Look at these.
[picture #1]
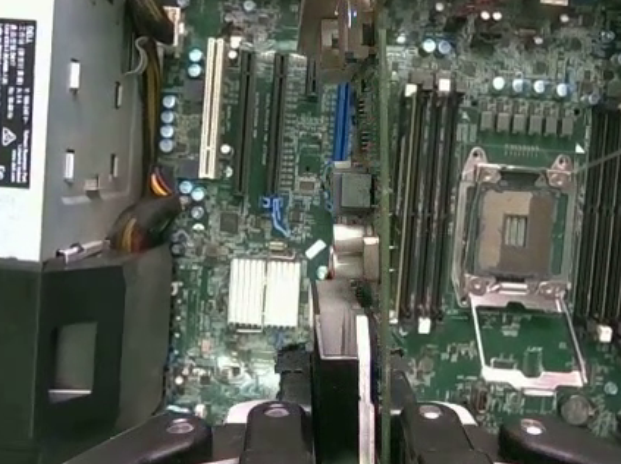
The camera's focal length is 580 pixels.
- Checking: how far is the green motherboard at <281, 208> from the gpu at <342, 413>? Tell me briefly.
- ~25.5 centimetres
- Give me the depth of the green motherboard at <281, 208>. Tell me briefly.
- Looks like 36.6 centimetres.
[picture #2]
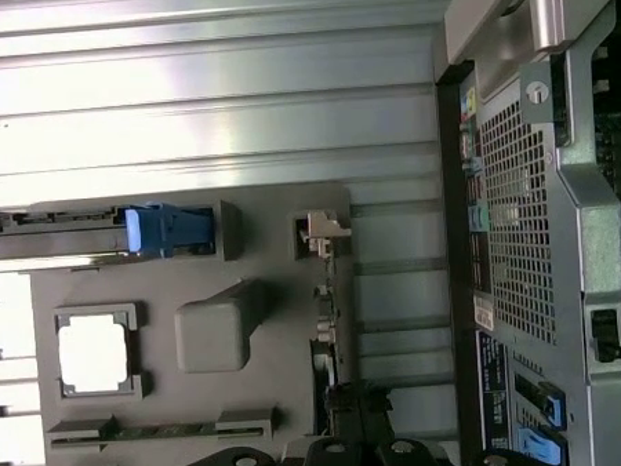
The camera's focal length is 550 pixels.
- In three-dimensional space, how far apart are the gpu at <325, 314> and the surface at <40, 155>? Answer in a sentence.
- It comes to 23.2 centimetres.
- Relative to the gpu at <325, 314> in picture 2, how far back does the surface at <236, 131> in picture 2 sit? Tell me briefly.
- Something like 7.6 centimetres.
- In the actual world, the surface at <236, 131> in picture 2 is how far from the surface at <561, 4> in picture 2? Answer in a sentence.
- I'd say 22.3 centimetres.
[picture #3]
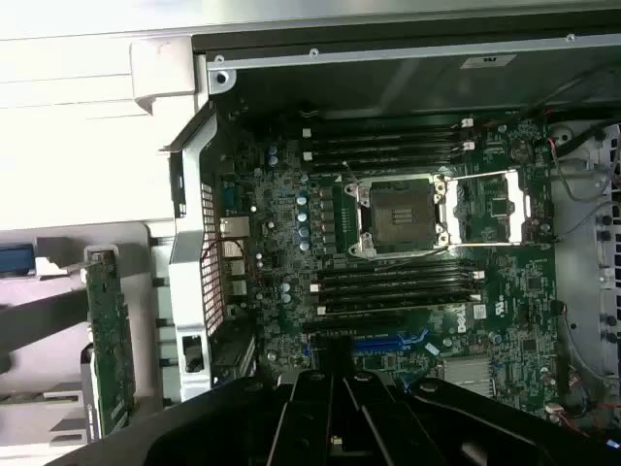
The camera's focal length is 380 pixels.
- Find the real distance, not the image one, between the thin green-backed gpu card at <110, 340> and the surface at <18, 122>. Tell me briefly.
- Best guess: 23.3 centimetres.
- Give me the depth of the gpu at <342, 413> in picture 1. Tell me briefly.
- About 11.7 centimetres.
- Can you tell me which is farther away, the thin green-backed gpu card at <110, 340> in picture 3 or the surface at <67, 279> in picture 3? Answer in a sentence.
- I think the surface at <67, 279> in picture 3.
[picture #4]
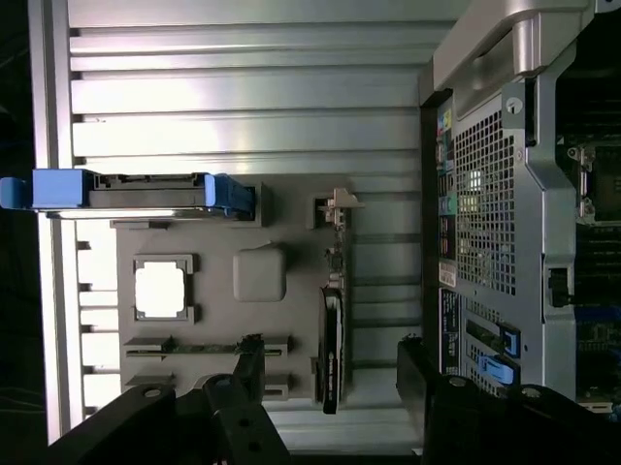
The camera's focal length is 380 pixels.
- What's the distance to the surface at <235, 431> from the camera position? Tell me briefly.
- Depth: 7.9 centimetres.
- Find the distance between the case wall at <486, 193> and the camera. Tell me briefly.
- 24.8 centimetres from the camera.
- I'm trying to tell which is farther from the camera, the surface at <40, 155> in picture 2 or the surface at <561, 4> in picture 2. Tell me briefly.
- The surface at <40, 155> in picture 2, I'd say.
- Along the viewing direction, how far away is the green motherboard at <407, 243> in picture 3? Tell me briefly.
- 35.1 centimetres from the camera.
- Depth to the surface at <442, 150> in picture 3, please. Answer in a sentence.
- It's about 34.8 centimetres away.
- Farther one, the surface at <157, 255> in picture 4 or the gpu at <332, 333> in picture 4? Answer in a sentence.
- The surface at <157, 255> in picture 4 is further.
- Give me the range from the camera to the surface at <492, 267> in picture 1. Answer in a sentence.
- The depth is 37.1 centimetres.
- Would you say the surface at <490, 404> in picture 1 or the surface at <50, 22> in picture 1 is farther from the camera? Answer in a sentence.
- The surface at <490, 404> in picture 1 is the farther one.
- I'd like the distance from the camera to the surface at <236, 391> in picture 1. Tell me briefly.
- Depth: 37.5 centimetres.
